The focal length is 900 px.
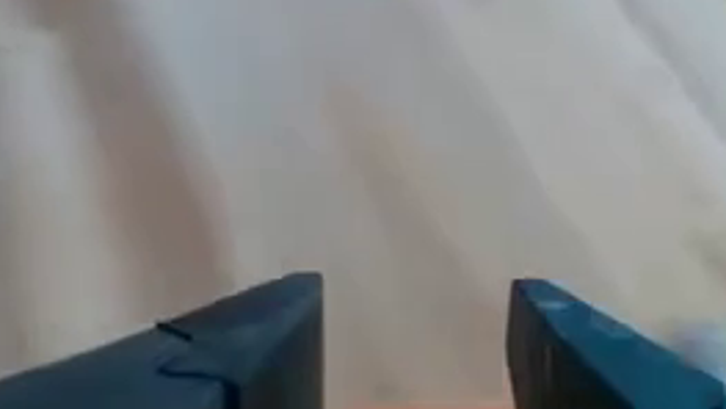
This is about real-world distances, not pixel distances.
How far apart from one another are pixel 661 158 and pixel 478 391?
0.14 m

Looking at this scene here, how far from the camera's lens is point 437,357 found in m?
0.32

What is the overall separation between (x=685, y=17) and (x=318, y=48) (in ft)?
0.60

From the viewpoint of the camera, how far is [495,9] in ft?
1.40

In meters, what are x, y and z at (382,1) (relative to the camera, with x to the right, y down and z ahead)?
(0.009, -0.096, 0.420)

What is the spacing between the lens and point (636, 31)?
427mm

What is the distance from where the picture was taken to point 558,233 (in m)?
0.35

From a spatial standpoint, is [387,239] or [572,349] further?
[387,239]

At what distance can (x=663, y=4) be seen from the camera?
0.44 metres

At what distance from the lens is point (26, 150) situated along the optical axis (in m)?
0.35

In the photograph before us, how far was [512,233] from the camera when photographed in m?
0.35

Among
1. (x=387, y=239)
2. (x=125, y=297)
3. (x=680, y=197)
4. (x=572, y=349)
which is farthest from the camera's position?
(x=680, y=197)

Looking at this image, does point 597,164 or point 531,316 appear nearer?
point 531,316

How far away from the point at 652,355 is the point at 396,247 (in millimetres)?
258

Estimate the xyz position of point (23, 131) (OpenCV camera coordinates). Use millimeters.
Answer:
(-134, -29, 351)

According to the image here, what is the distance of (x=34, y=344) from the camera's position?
301 mm

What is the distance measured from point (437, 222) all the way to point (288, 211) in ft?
0.19

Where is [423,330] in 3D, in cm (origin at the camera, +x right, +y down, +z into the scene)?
(2.1, 4.4, 32.2)

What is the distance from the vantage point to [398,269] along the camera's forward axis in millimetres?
336

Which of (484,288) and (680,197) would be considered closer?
(484,288)

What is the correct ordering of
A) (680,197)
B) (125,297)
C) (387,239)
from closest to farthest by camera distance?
1. (125,297)
2. (387,239)
3. (680,197)

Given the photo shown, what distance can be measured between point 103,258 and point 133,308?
0.02 metres

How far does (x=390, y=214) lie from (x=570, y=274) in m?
0.07
